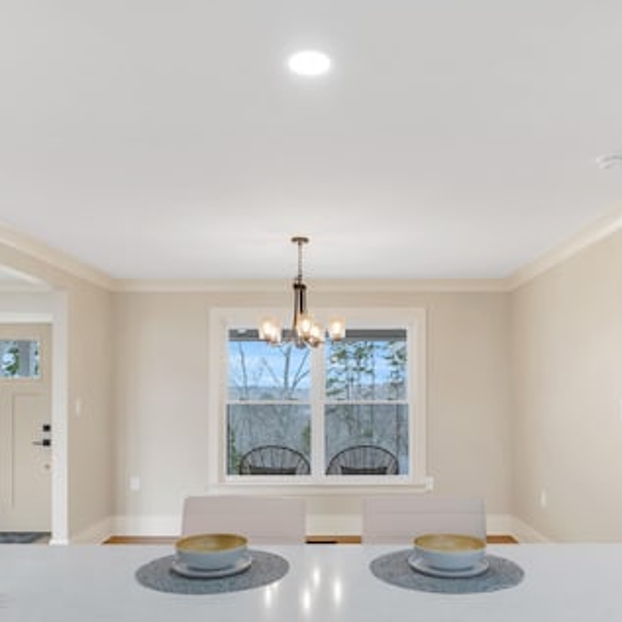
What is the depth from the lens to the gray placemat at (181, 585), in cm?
140.0
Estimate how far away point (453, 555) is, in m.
1.438
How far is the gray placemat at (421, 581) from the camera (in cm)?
141.4
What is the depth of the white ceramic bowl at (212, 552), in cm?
143.0
